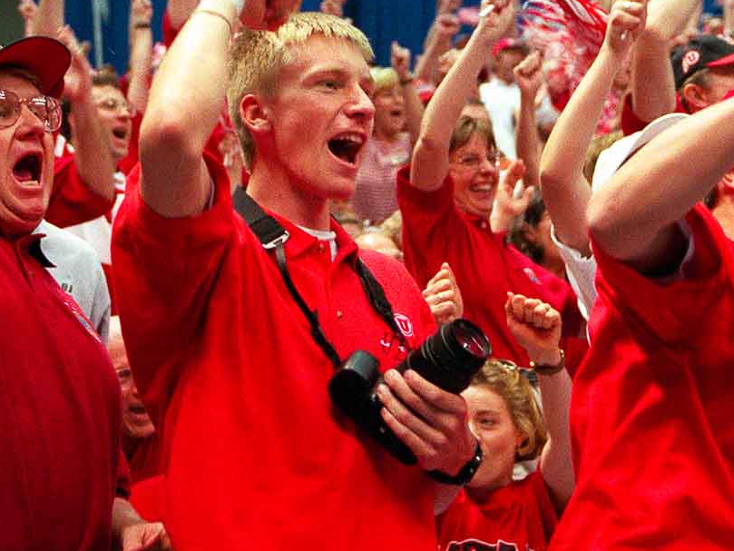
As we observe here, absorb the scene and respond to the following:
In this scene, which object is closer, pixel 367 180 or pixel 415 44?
pixel 367 180

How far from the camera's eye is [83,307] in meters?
3.82

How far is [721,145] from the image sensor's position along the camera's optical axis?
6.95ft

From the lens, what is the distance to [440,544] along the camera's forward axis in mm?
3814

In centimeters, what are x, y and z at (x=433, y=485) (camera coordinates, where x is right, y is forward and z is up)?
(10, 257, -31)

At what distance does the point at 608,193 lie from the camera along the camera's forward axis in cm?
226

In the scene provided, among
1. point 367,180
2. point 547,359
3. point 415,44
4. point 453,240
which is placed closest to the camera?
point 547,359

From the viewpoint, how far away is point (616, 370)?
2609mm

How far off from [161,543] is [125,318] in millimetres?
481

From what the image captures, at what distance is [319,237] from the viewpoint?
2.74 metres

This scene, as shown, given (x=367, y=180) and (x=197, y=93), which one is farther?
(x=367, y=180)

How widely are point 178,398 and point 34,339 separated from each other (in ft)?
0.86

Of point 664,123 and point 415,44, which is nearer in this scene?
point 664,123

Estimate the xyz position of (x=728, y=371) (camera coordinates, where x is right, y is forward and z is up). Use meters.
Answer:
(0.52, 2.53, -0.14)

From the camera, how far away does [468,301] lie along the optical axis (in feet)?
15.6

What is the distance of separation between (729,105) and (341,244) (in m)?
0.83

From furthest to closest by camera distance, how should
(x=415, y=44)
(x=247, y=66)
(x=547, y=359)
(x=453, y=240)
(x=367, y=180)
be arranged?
(x=415, y=44) → (x=367, y=180) → (x=453, y=240) → (x=547, y=359) → (x=247, y=66)

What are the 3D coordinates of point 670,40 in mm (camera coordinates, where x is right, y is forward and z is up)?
(614, 3517, 478)

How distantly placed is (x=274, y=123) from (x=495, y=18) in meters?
1.73

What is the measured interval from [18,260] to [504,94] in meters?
6.47

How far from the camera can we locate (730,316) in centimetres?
246

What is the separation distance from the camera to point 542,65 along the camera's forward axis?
5.48 m

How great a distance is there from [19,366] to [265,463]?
0.43 m
